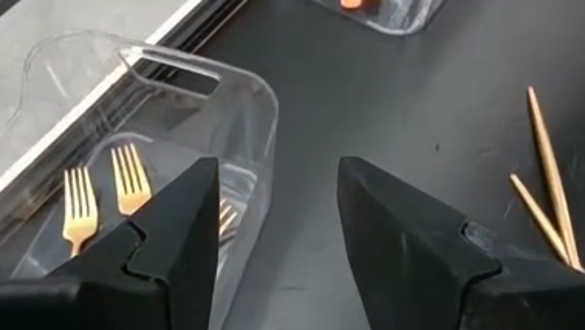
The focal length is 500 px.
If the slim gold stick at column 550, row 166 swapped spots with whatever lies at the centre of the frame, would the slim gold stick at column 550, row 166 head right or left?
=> Left
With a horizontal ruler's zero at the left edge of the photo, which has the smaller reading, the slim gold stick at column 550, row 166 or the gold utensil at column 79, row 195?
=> The gold utensil
